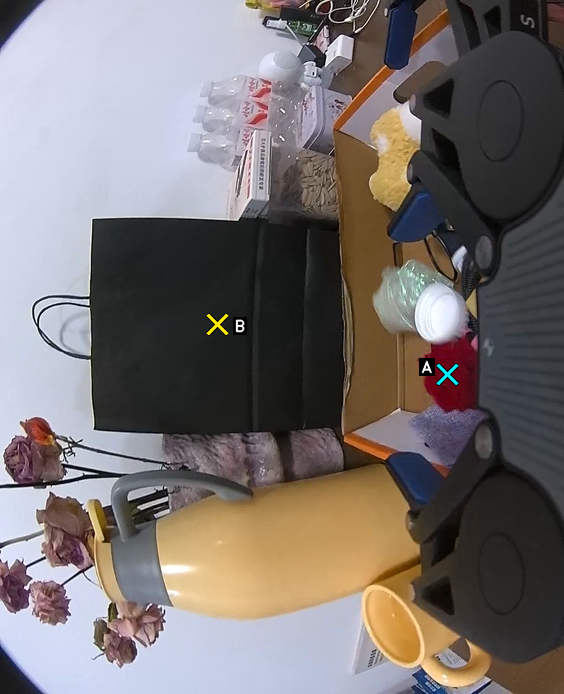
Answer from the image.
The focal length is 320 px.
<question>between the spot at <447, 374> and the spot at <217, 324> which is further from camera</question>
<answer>spot at <217, 324></answer>
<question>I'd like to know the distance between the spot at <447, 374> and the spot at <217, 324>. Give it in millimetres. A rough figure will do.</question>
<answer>258</answer>
